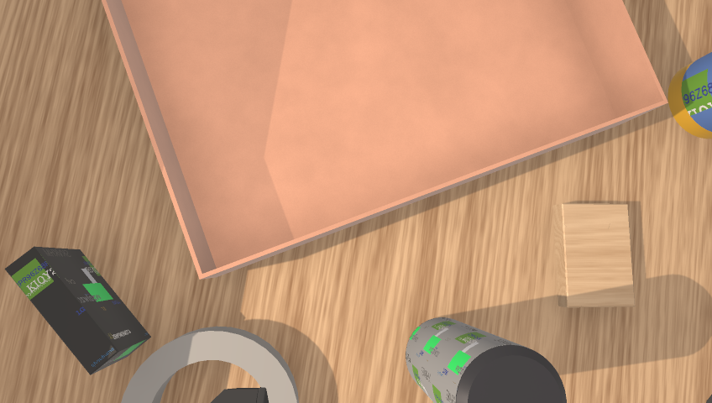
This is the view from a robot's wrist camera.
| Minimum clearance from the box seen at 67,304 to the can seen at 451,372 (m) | 0.176 |
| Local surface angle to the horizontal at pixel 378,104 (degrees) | 0 |
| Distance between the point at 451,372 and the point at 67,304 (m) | 0.217 |
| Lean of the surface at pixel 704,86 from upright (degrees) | 0 |
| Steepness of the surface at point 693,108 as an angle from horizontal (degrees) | 90 |
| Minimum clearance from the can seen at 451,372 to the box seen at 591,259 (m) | 0.069 |
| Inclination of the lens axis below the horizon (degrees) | 81 |
